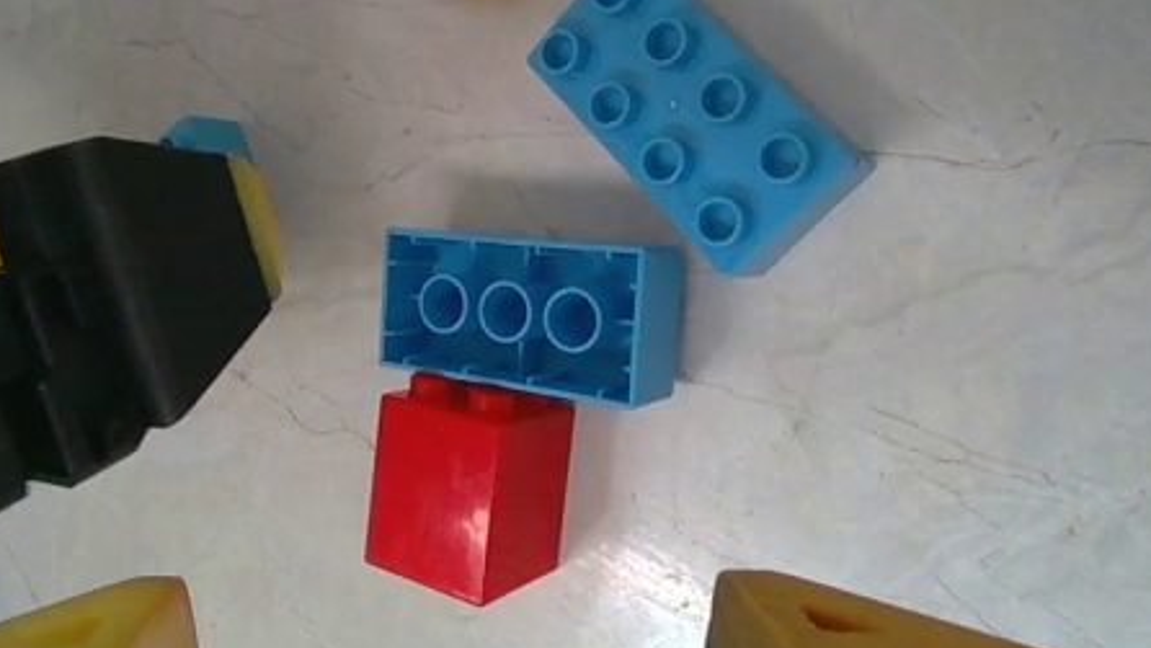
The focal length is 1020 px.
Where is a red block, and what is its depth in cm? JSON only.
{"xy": [470, 453], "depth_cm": 20.8}
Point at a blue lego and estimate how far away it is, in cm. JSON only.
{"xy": [692, 114], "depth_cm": 19.3}
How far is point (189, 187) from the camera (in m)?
0.209
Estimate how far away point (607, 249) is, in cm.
19.8
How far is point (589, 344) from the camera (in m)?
0.203
